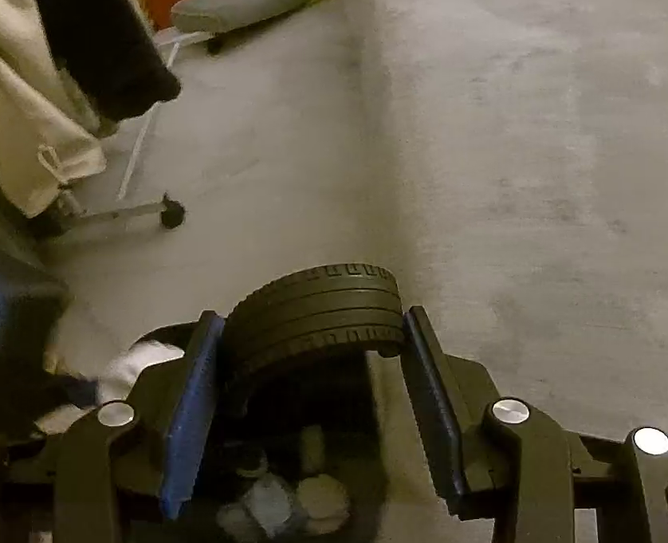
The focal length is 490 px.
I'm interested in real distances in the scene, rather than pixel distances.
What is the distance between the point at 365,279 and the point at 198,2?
55.31 inches

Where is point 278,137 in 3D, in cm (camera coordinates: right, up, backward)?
(-11.4, 27.4, -97.7)

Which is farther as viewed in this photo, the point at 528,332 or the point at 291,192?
the point at 291,192

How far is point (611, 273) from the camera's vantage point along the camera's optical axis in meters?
0.188

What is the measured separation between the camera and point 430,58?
0.323 meters

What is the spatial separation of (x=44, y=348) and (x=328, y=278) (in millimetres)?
121

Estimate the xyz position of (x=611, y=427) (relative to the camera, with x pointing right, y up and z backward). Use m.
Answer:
(0.102, -0.062, -0.156)

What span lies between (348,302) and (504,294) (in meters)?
0.120

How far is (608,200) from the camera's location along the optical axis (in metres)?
0.208

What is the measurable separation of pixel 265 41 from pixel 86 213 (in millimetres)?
705

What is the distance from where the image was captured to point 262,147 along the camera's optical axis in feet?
3.177

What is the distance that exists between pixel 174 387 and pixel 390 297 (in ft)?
0.174

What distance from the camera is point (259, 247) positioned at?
0.819 meters

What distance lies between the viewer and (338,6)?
4.187ft

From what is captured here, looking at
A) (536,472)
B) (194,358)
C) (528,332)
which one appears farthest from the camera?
(528,332)

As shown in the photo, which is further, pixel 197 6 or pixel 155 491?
pixel 197 6

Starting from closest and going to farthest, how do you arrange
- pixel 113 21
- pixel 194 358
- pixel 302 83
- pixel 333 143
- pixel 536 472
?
pixel 536 472
pixel 194 358
pixel 113 21
pixel 333 143
pixel 302 83

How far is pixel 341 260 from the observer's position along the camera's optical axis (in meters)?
0.771

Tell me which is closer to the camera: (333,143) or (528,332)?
(528,332)

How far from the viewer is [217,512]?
53.7 centimetres

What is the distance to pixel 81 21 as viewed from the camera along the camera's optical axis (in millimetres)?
505

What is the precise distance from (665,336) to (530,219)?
0.085 meters

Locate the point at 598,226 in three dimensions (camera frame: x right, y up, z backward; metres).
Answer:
(0.122, 0.017, -0.202)
